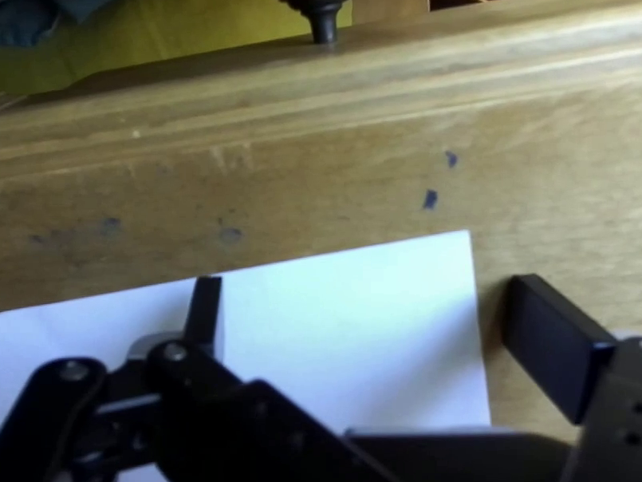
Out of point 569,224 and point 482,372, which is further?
point 482,372

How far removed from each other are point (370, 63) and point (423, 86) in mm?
14

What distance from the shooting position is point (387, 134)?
5.77 inches

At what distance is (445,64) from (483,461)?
0.09m

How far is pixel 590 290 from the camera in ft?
0.56

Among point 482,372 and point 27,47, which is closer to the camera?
point 482,372

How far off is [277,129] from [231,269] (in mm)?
43

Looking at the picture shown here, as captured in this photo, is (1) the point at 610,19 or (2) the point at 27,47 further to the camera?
(2) the point at 27,47

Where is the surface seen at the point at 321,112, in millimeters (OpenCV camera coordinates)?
(0, -32, 145)

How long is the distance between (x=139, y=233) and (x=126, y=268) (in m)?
0.01

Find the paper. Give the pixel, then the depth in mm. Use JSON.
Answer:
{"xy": [312, 336], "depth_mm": 176}

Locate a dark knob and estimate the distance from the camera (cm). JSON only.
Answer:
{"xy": [321, 9], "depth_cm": 20.9}

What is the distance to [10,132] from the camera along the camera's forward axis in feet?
0.48

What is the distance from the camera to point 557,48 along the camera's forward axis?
143 millimetres

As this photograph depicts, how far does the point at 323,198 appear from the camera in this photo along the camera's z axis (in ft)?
0.51

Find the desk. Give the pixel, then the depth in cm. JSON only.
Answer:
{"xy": [623, 177], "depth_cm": 15.4}

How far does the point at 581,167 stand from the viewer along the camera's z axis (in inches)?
5.99

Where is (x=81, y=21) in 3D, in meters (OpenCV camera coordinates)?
(-0.148, -0.135, 0.345)

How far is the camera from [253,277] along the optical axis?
166 mm

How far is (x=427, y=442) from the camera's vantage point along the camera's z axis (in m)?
0.10
